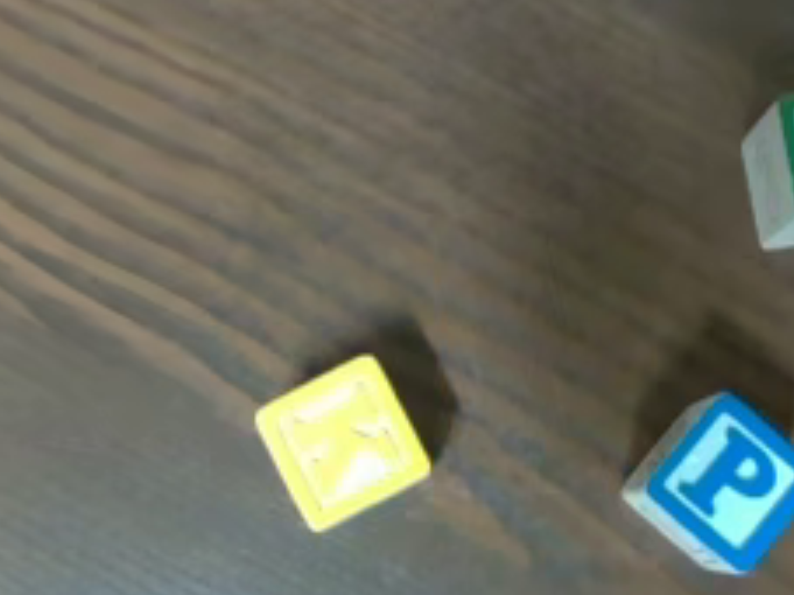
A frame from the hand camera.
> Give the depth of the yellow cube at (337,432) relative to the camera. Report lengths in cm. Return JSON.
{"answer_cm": 25}
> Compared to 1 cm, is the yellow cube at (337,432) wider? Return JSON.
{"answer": true}
